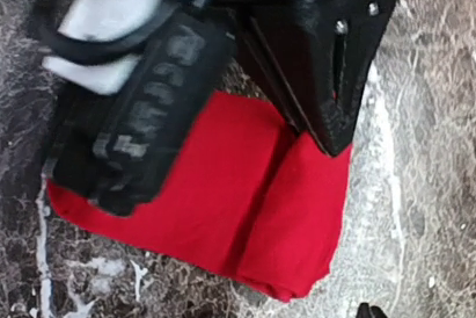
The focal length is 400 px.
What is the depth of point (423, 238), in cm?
18.4
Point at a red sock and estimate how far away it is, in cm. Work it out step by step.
Position in the image: (247, 209)
Edge pixels: (178, 258), (235, 96)
Size in the image = sqrt((235 - 178)^2 + (258 - 96)^2) = 172 px
True size: about 7.7 cm
Depth = focal length * true size / size in the image = 400 * 7.7 / 172 = 17.9 cm
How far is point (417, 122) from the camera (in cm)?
20.3
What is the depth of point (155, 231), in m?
0.159
